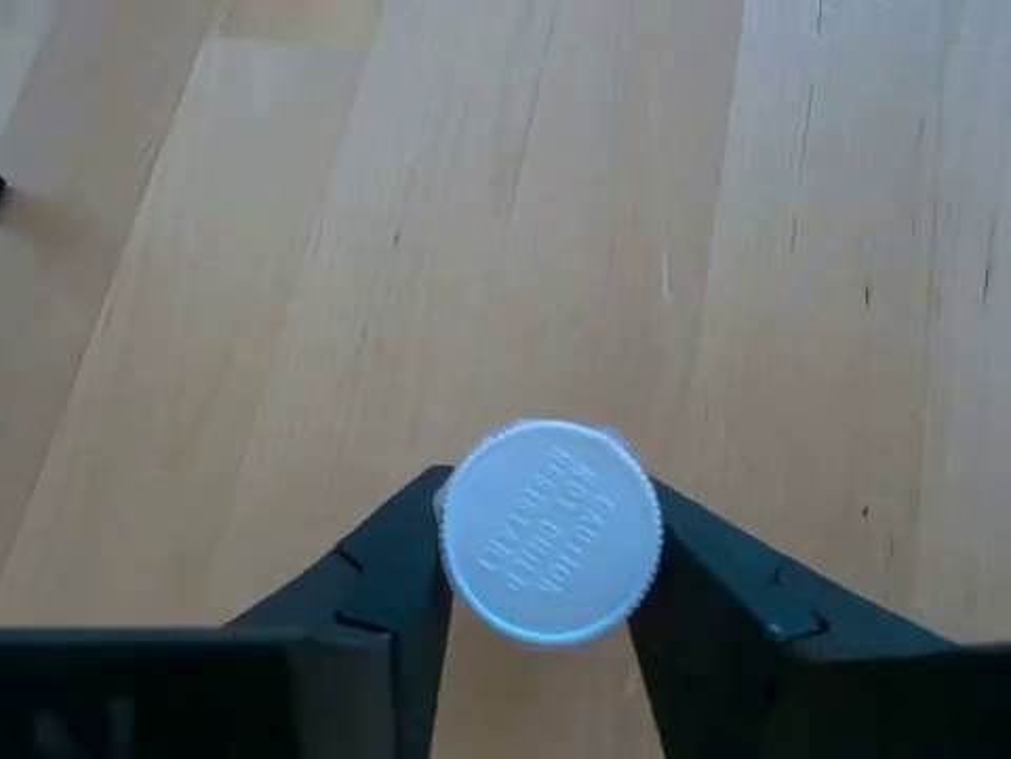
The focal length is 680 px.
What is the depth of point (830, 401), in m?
0.141
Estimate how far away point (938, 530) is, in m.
0.132
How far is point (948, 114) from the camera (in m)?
0.156
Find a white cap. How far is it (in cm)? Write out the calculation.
Pixel: (550, 534)
Edge pixels: (549, 420), (549, 644)
Span in the image = 644 - 420 = 224 px
Actual span: about 2.8 cm
Distance from the camera = focal length * actual span / span in the image = 680 * 2.8 / 224 = 8.5 cm
